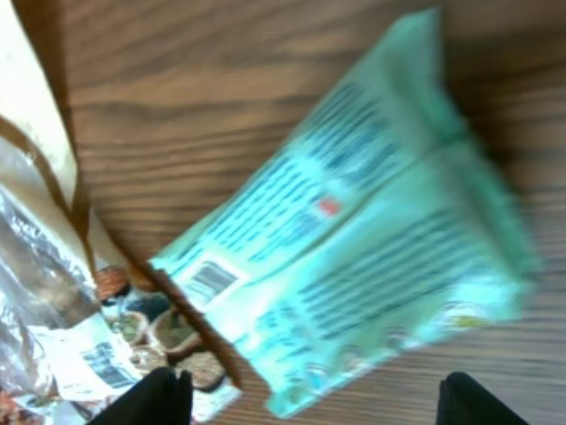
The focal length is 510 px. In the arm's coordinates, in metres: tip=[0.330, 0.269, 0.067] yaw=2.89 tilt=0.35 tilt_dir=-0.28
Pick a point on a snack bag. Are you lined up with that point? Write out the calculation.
Snack bag: pixel (359, 258)
Where the gripper would land: (376, 274)
Offset right in the image ≈ -0.005 m
Offset up in the image ≈ 0.004 m
Image right, in the arm's axes = (cos(yaw), sin(yaw)) = (cos(2.89), sin(2.89)) = (-0.969, 0.249)
Image up, in the arm's axes = (-sin(yaw), cos(yaw)) = (-0.249, -0.969)
Move = offset right * image right + offset up * image up = -0.005 * (-0.969, 0.249) + 0.004 * (-0.249, -0.969) = (0.004, -0.005) m
New position = tip + move = (0.330, 0.269) + (0.004, -0.005) = (0.334, 0.264) m
Length of the move = sqrt(0.004^2 + (-0.005)^2) = 0.006 m
Lined up (within 0.02 m)? 0.006 < 0.02, so yes
